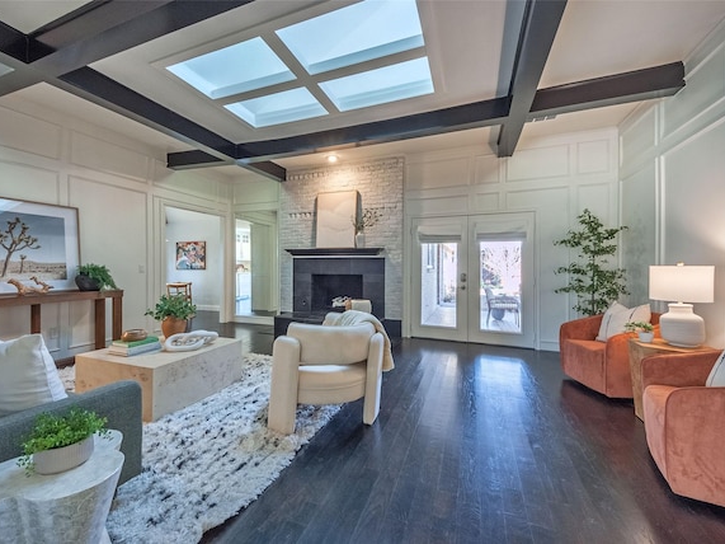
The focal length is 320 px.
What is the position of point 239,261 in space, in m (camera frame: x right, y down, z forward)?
(-3.08, -0.27, 7.89)

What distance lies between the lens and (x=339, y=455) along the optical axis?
6.97 ft

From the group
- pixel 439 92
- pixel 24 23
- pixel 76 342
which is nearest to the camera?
pixel 24 23

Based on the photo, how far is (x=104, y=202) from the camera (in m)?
4.54

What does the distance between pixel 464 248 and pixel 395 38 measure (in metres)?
3.27

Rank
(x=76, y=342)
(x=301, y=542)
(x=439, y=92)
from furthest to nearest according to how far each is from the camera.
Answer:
(x=76, y=342) > (x=439, y=92) > (x=301, y=542)

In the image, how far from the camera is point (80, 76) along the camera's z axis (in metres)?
2.95

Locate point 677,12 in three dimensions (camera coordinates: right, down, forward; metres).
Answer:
(2.36, -1.96, 2.54)

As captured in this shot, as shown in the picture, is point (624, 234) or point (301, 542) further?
point (624, 234)

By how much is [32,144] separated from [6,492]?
466 centimetres

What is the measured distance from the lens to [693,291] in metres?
2.56

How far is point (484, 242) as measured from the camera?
5242mm

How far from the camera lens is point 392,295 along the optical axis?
5.67 metres

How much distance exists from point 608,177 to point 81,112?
7.07m

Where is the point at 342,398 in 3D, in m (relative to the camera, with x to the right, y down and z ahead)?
(-0.16, 0.94, 2.41)

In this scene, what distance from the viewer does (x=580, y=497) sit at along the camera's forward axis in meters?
1.80

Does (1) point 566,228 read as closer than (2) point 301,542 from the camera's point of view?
No

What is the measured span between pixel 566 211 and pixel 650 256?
4.13 feet

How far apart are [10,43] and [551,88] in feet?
16.1

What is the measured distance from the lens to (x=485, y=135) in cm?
478

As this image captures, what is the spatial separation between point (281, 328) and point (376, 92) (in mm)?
3780

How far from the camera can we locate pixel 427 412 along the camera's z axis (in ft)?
9.14

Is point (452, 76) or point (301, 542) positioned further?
point (452, 76)
